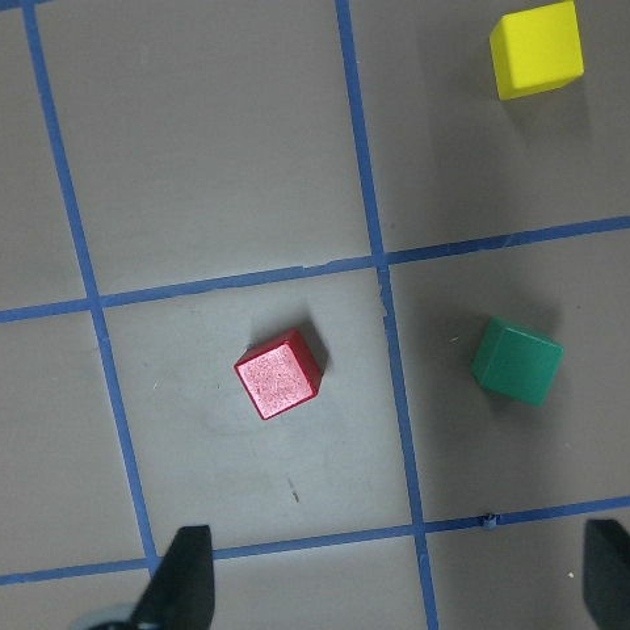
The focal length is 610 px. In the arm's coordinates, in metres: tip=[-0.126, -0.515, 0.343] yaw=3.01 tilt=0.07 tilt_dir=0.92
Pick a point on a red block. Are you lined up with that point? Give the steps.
Red block: pixel (280, 373)
Going straight down, the gripper lands at: (376, 316)
Error right in the image ≈ -0.073 m
Error up in the image ≈ -0.036 m
Image right, in the arm's axes = (cos(yaw), sin(yaw)) = (cos(3.01), sin(3.01)) = (-0.991, 0.131)
Image up, in the arm's axes = (-sin(yaw), cos(yaw)) = (-0.131, -0.991)
Move = error right × image right + error up × image up = -0.073 × (-0.991, 0.131) + (-0.036) × (-0.131, -0.991) = (0.077, 0.026) m
Target = tip + move = (-0.126, -0.515) + (0.077, 0.026) = (-0.049, -0.489) m
Length of the move = √(0.077² + 0.026²) = 0.081 m
Lined up (within 0.02 m)? 0.081 ≥ 0.02, so no
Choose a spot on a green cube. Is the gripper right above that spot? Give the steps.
Green cube: pixel (516, 361)
Going straight down, the gripper lands at: (376, 316)
Error right in the image ≈ 0.107 m
Error up in the image ≈ -0.029 m
Image right, in the arm's axes = (cos(yaw), sin(yaw)) = (cos(3.01), sin(3.01)) = (-0.991, 0.131)
Image up, in the arm's axes = (-sin(yaw), cos(yaw)) = (-0.131, -0.991)
Move = error right × image right + error up × image up = 0.107 × (-0.991, 0.131) + (-0.029) × (-0.131, -0.991) = (-0.102, 0.043) m
Target = tip + move = (-0.126, -0.515) + (-0.102, 0.043) = (-0.228, -0.472) m
Length of the move = √((-0.102)² + 0.043²) = 0.111 m
Lined up (within 0.02 m)? 0.111 ≥ 0.02, so no
